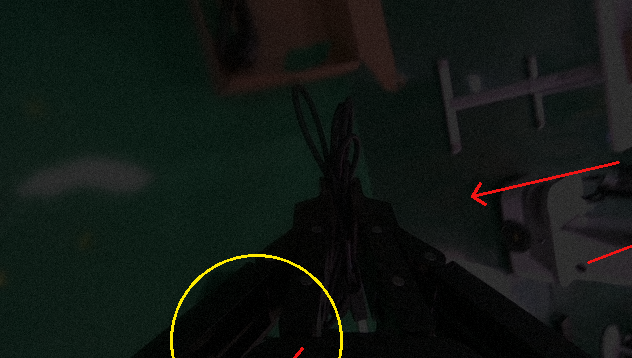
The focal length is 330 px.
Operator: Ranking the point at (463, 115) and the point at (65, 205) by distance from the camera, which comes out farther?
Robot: The point at (463, 115).
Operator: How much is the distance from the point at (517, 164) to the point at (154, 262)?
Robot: 2099mm.
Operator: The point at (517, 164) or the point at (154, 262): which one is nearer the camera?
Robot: The point at (154, 262).
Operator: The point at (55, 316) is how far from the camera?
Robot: 286mm.
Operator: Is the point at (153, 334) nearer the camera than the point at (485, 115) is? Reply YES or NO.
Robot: YES.
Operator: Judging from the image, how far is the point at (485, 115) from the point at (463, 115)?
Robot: 195mm.
